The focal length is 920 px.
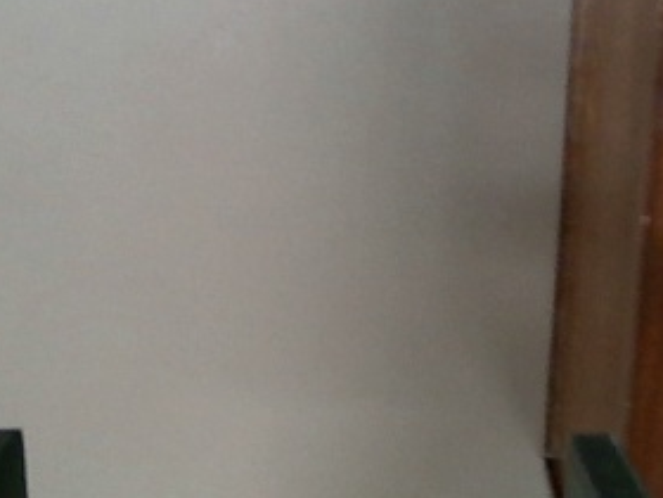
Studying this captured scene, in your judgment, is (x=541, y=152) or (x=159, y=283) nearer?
(x=541, y=152)

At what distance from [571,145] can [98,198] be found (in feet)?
1.003

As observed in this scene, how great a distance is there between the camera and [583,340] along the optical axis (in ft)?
1.620

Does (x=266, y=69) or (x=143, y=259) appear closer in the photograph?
(x=266, y=69)

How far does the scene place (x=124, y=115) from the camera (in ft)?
1.935

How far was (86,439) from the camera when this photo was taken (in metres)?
0.667

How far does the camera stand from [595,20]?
0.467 metres

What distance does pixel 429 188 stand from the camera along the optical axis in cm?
58.5

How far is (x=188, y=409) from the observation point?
2.139 ft

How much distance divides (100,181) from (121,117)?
0.151 ft

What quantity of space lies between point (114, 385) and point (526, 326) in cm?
28.4

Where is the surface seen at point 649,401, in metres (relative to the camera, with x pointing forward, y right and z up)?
(0.387, 0.132, -0.063)

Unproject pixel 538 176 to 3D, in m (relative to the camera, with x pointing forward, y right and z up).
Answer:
(0.576, 0.131, 0.046)

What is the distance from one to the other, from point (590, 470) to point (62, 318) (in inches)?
21.49

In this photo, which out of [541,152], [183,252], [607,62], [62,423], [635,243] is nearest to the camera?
[635,243]

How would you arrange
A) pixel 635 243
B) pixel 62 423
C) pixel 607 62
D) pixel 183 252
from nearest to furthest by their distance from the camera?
pixel 635 243 → pixel 607 62 → pixel 183 252 → pixel 62 423

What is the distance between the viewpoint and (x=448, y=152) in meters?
0.577

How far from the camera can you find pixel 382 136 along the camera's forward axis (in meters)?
0.578

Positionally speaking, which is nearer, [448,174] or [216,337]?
[448,174]

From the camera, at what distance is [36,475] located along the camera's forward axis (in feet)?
2.232

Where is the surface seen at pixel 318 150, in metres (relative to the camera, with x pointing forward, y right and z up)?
(0.585, -0.008, 0.063)

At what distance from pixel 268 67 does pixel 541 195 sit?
19.0cm

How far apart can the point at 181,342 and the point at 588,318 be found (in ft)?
0.931
